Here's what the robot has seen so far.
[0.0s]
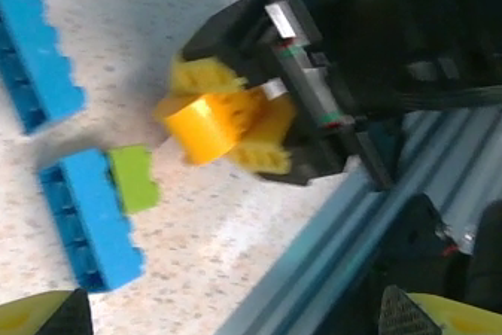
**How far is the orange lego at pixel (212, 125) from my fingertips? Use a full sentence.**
The distance separating the orange lego at pixel (212, 125) from the fingertips is 19.3 centimetres.

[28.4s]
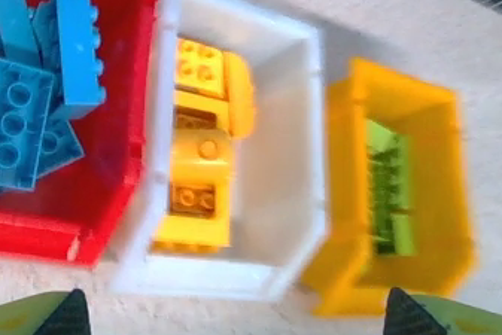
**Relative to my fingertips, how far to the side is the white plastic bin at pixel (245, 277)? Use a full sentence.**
The lateral offset of the white plastic bin at pixel (245, 277) from the gripper fingertips is 0.5 centimetres to the right.

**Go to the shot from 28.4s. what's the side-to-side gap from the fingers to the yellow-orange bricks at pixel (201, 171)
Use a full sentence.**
The left/right displacement of the yellow-orange bricks at pixel (201, 171) relative to the tool tip is 2.2 centimetres to the left.

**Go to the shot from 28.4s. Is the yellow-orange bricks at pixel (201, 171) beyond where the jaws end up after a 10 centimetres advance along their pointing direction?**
Yes.

